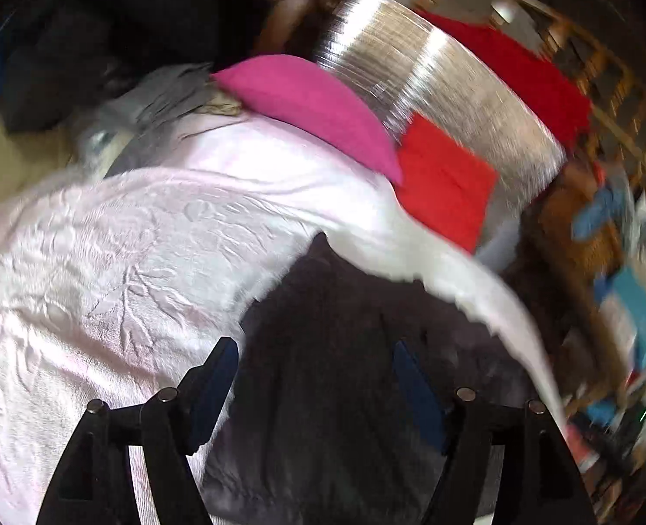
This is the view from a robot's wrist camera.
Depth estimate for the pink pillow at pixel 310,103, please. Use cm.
42.3 centimeters
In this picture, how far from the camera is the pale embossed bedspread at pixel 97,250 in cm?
22.2 centimeters
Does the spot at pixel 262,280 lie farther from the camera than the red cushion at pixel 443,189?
no
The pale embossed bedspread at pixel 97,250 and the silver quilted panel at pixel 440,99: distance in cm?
99.7 centimeters
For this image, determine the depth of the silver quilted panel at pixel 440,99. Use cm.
72.8 centimeters
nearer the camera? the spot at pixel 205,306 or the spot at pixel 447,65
the spot at pixel 205,306
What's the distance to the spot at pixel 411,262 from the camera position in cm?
50.6 centimeters
